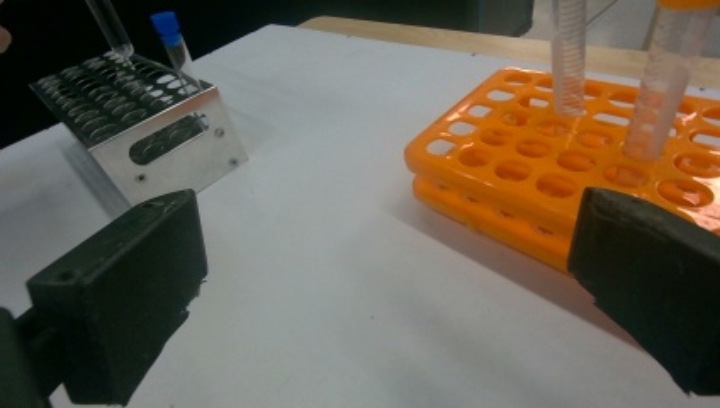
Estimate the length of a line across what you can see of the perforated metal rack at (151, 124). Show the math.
True span ≈ 9.2 cm
Opposite edges: (96, 158), (186, 80)
Apparent span = √((186 − 96)² + (158 − 80)²) = 119 px
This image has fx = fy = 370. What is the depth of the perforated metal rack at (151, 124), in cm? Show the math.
Depth = focal length × true span ÷ apparent span = 370 × 9.2 ÷ 119 = 28.6 cm
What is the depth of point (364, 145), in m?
0.322
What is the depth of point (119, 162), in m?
0.264
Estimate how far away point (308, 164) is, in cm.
31.8
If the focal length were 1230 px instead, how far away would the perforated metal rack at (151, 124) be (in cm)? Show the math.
Depth = focal length × true span ÷ apparent span = 1230 × 9.2 ÷ 119 = 95.1 cm
